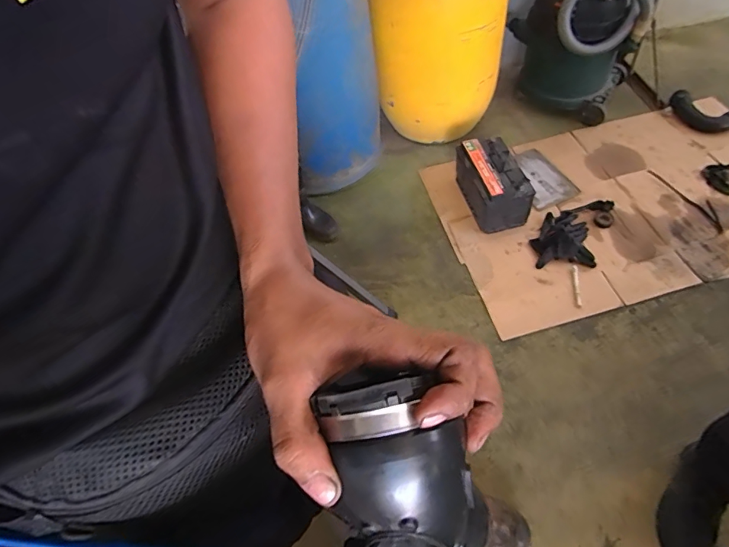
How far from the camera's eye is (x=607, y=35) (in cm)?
157.9

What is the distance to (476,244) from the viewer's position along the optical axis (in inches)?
61.18

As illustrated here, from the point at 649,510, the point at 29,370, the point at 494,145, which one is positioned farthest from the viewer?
the point at 494,145

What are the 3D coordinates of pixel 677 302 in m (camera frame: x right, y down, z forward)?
(0.977, 0.091, 1.398)

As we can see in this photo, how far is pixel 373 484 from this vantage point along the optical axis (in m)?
0.237

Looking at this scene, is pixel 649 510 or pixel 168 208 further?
pixel 649 510

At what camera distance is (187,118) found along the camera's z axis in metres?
0.289

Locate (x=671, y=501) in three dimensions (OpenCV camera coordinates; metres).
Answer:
(0.729, 0.539, 1.080)

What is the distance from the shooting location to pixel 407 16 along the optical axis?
56.82 inches

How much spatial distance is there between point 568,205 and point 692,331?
0.558 meters

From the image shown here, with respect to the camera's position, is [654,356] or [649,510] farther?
[654,356]

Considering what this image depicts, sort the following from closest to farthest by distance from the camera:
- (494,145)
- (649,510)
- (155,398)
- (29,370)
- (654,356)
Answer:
1. (29,370)
2. (155,398)
3. (649,510)
4. (654,356)
5. (494,145)

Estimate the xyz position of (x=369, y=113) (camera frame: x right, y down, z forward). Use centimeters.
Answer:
(1.9, -56.0, 160.1)

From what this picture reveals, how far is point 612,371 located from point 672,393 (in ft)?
0.521

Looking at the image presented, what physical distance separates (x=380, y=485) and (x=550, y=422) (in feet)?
3.778

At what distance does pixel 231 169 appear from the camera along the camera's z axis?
31.6cm

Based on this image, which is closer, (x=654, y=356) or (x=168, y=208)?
(x=168, y=208)

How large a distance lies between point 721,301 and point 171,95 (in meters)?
1.664

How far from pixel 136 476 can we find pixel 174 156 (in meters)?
0.185

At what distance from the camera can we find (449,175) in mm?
1784

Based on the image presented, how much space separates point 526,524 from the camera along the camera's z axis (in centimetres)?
108.1

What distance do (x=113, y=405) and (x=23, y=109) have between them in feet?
0.542

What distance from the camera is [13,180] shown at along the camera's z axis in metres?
0.194
